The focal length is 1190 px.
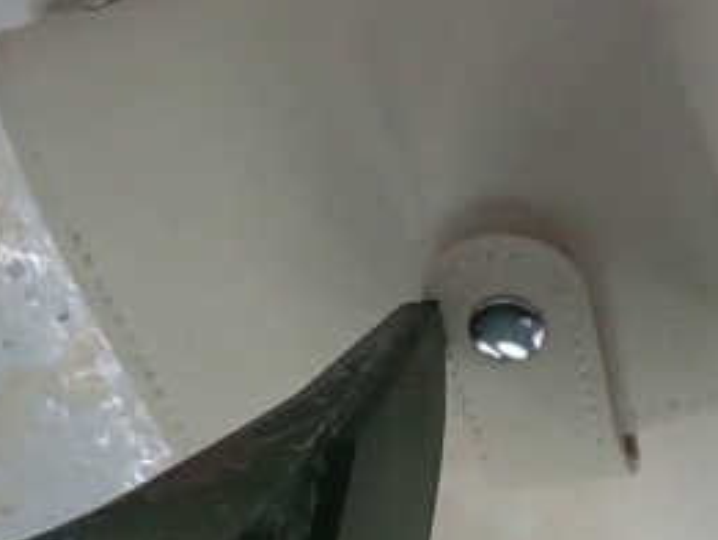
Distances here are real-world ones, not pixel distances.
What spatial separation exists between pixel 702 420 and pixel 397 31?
7.5cm

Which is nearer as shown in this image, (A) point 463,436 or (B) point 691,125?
(B) point 691,125

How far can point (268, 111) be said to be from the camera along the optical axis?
16.5 centimetres

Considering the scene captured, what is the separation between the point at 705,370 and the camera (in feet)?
0.57

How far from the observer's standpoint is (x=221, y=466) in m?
0.10

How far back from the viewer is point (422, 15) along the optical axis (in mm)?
155

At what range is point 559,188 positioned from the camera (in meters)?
0.16

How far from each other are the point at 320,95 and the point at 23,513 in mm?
88

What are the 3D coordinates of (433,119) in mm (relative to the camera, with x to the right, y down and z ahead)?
(10, -20, 162)

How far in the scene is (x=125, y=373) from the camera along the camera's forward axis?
19.0 centimetres

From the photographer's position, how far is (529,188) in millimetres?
164

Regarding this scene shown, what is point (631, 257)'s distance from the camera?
166 millimetres

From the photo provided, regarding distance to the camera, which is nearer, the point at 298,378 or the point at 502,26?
the point at 502,26

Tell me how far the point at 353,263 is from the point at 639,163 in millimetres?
43

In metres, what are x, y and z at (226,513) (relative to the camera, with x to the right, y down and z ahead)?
(-0.008, 0.016, 0.087)

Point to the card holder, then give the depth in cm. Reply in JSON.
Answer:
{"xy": [364, 100], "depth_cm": 16.2}

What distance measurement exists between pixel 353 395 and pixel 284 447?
0.043 ft
